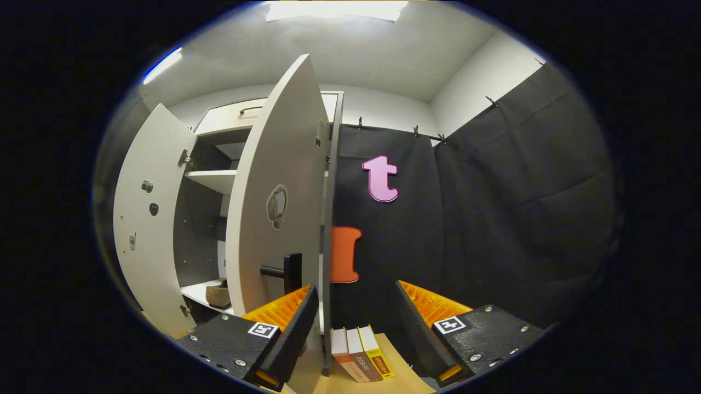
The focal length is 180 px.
The distance from the camera to point (458,312) comes out to 7.0 cm.
The distance from the camera to point (475,256) comes out to 58.9 cm.
The distance from the camera to point (421,196) comes out to 83.8 cm.
The distance from the camera to point (345,132) comes out to 95.1 cm.
